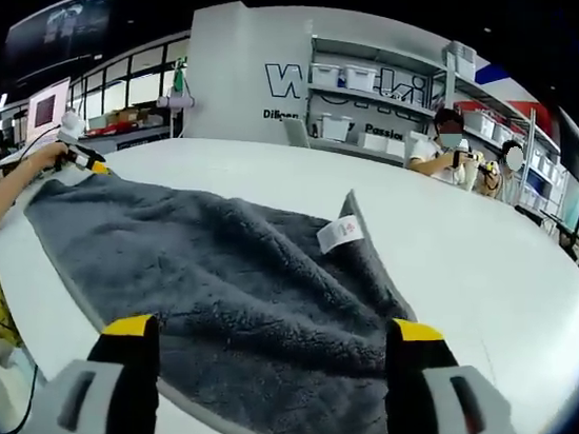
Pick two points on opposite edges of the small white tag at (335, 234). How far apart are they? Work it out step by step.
Actual span ≈ 4.4 cm
Opposite edges: (319, 241), (358, 225)
Span in the image = √((358 − 319)² + (241 − 225)²) = 42 px
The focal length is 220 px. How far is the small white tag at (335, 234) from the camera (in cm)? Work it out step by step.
Distance from the camera = focal length × actual span ÷ span in the image = 220 × 4.4 ÷ 42 = 23.0 cm
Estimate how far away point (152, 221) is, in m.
0.277
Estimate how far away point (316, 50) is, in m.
2.012
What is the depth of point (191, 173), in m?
0.531
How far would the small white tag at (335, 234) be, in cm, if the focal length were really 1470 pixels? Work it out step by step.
Distance from the camera = focal length × actual span ÷ span in the image = 1470 × 4.4 ÷ 42 = 154.0 cm
